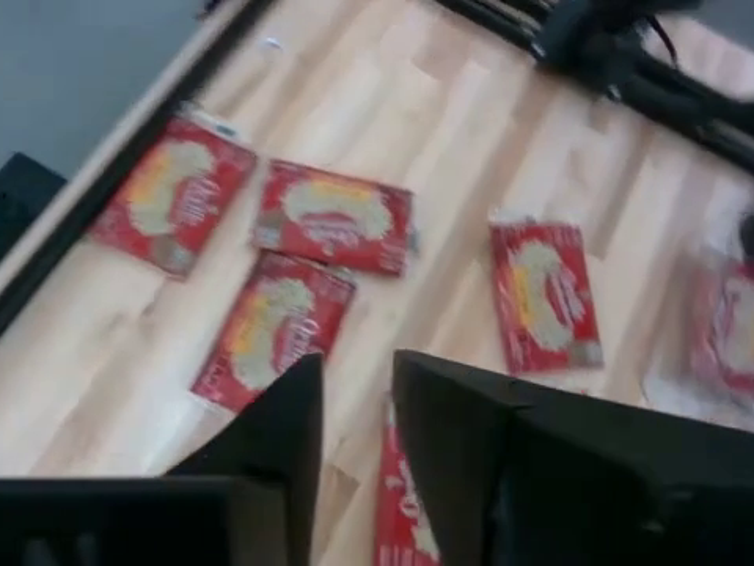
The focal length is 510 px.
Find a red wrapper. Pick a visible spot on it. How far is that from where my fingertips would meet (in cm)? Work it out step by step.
Where the fingertips would meet: at (356, 376), depth ≈ 11.0 cm
Red wrapper: at (333, 219), depth ≈ 54.5 cm
Forward = object depth - fingertip depth = 54.5 - 11.0 = 43.5 cm
Right of the fingertips ≈ 1.6 cm
Down from the fingertips ≈ -9.2 cm
Straight-line distance = √(forward² + right² + down²) = √(43.5² + 1.6² + (-9.2)²) = 44.5 cm
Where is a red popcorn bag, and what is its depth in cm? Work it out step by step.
Location: (159, 219)
Edge pixels: (135, 168), (218, 221)
Span in pixels = √((218 - 135)² + (221 - 168)²) = 98 px
True span ≈ 10.8 cm
Distance from the camera = focal length × true span / span in pixels = 510 × 10.8 / 98 = 56.2 cm
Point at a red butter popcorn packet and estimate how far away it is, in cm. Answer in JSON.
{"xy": [739, 285], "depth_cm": 56.9}
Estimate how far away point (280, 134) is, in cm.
59.3
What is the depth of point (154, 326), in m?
0.51
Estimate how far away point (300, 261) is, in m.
0.53
